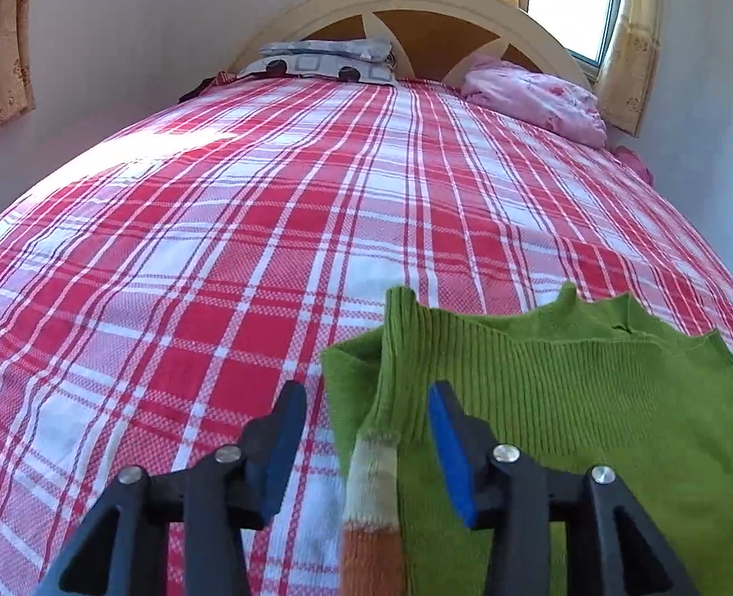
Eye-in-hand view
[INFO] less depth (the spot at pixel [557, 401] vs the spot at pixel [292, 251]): spot at pixel [557, 401]
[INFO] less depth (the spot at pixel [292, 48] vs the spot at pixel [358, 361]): spot at pixel [358, 361]
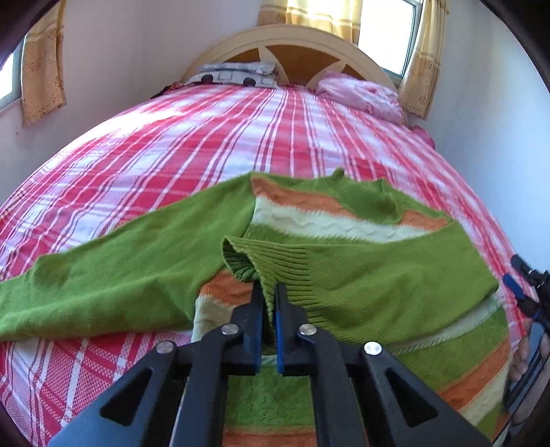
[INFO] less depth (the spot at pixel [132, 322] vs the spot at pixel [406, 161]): spot at pixel [132, 322]
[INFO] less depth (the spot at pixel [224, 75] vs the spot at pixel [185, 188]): spot at pixel [185, 188]
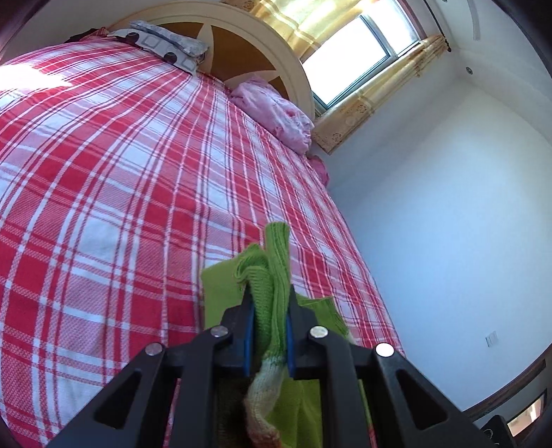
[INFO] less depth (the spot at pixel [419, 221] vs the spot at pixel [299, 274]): spot at pixel [299, 274]
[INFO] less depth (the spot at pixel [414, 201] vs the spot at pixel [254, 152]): spot at pixel [254, 152]
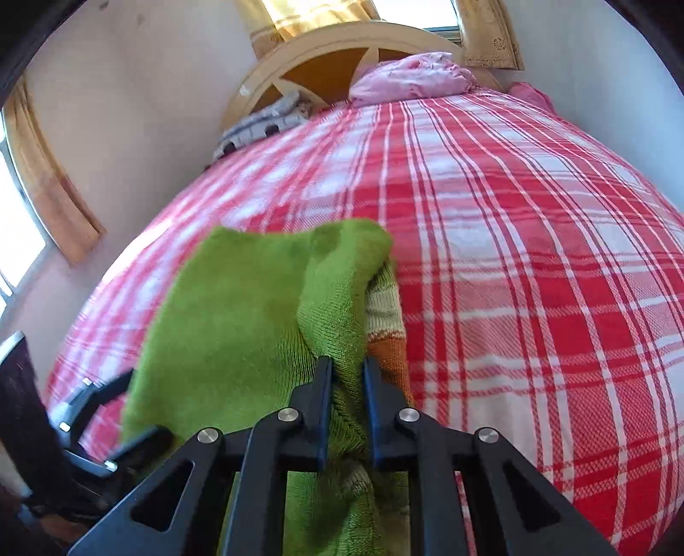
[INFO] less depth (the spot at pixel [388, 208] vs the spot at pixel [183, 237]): spot at pixel [388, 208]
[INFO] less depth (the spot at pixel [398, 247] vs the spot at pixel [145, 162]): spot at pixel [398, 247]
